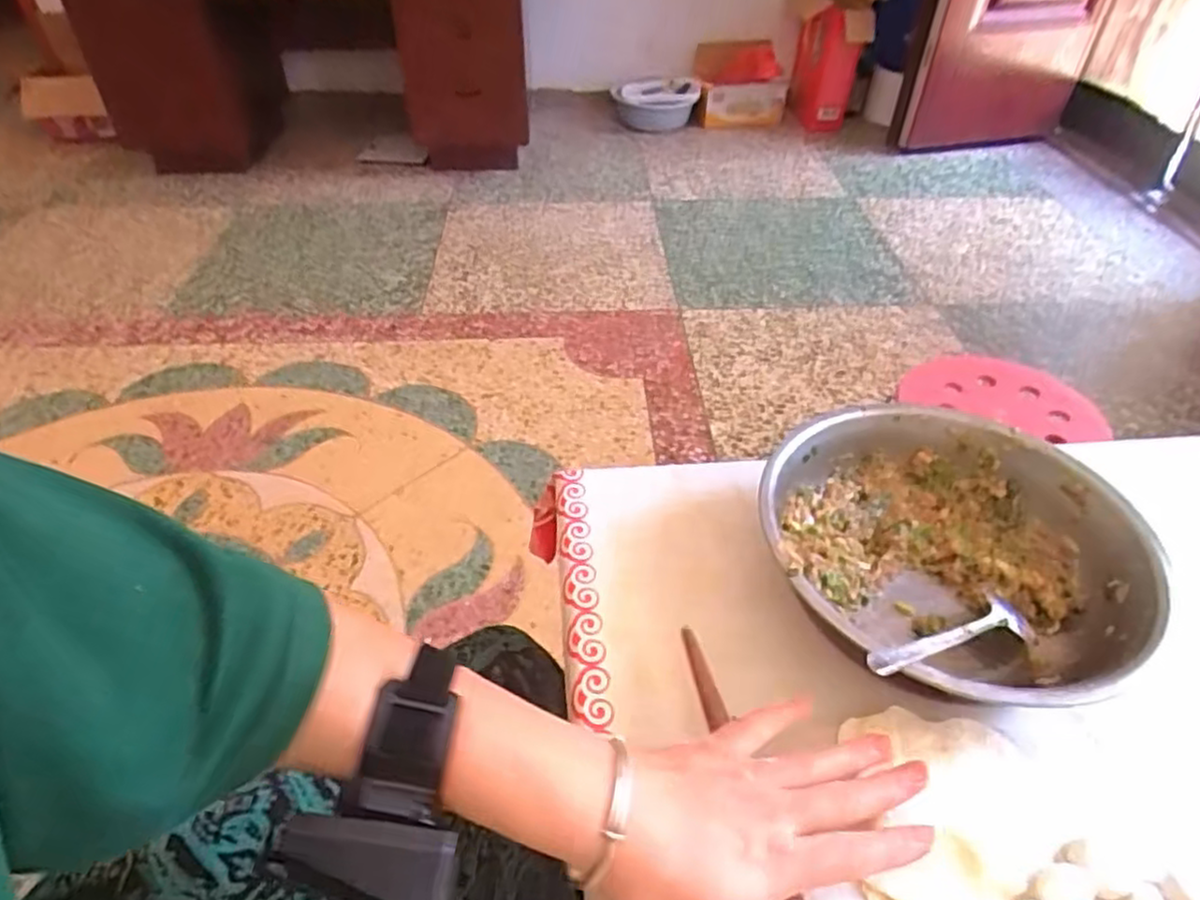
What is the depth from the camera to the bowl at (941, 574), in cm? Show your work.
Edge pixels: (759, 499), (1171, 610)
Real size across the line of sight ≈ 29.4 cm
Size in pixels = √((1171 − 759)² + (610 − 499)²) = 427 px
Focal length ≈ 710 px
Depth = focal length × real size ÷ size in pixels = 710 × 29.4 ÷ 427 = 48.9 cm
